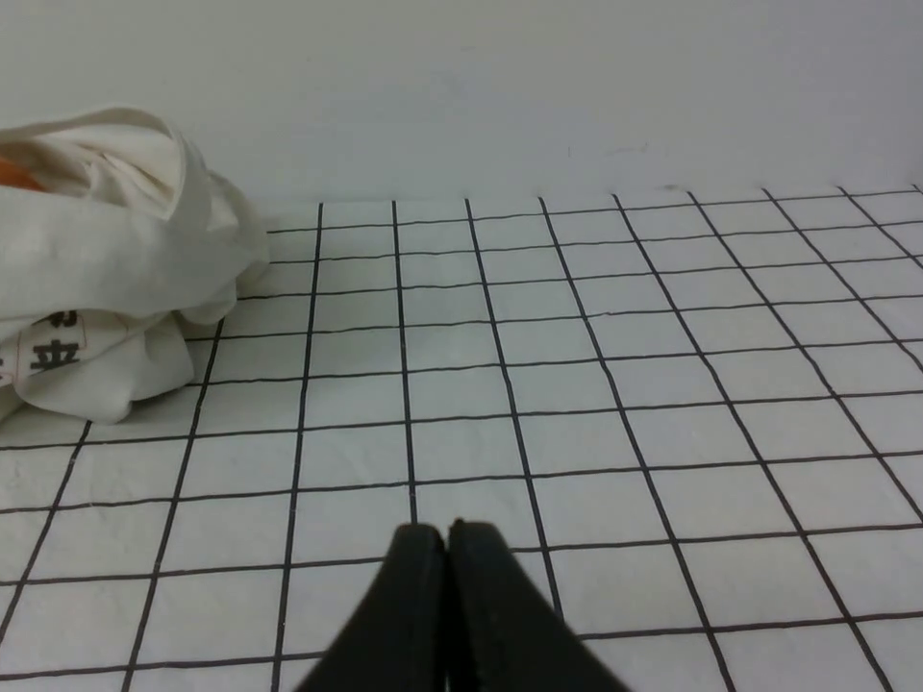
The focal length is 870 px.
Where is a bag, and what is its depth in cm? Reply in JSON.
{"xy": [14, 280], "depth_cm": 32.2}
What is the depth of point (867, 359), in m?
0.421
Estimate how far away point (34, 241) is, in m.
0.324
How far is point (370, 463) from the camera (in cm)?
36.7
